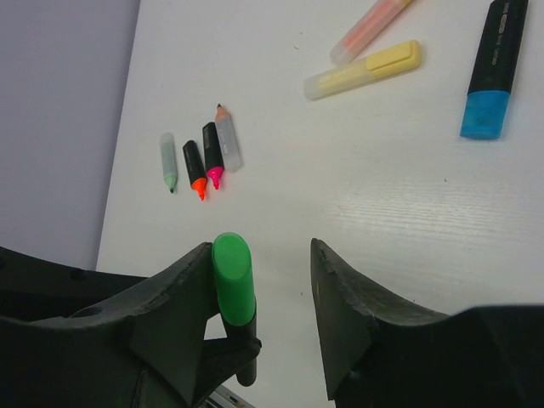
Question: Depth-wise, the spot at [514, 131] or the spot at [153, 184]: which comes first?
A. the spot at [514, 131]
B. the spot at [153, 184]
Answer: A. the spot at [514, 131]

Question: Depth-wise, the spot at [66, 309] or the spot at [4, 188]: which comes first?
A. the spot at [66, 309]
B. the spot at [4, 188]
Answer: A. the spot at [66, 309]

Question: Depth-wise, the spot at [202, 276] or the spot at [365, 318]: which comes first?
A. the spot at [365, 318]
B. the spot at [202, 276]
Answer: A. the spot at [365, 318]

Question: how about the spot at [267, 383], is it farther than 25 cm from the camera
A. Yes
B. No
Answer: A. Yes

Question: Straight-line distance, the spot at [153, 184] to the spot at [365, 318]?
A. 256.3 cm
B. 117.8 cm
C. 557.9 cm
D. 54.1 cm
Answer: D. 54.1 cm

